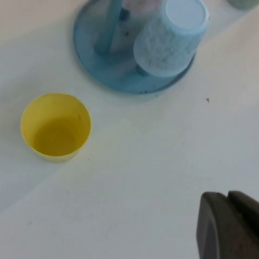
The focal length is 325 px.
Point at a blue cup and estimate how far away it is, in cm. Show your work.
Position in the image: (170, 38)
Endpoints: (150, 19), (195, 52)
Apparent size = sqrt((195 - 150)^2 + (52 - 19)^2) = 56 px
Real size ≈ 6.7 cm
Depth = focal length * real size / apparent size = 325 * 6.7 / 56 = 38.9 cm
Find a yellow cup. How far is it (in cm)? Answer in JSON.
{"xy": [55, 126], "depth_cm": 44.5}
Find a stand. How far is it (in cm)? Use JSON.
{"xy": [89, 48], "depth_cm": 49.7}
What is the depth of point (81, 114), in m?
0.386
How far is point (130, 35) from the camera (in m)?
0.509
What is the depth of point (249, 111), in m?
0.483
